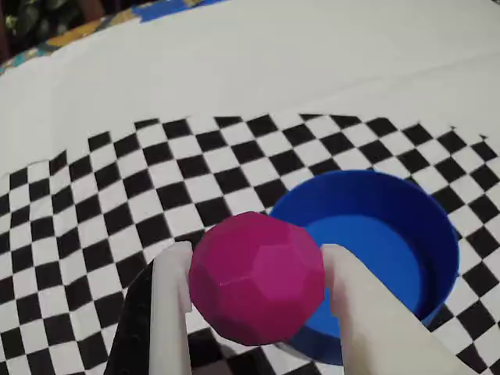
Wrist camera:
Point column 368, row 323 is 134 mm above the table.
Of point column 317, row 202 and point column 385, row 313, point column 317, row 202 is lower.
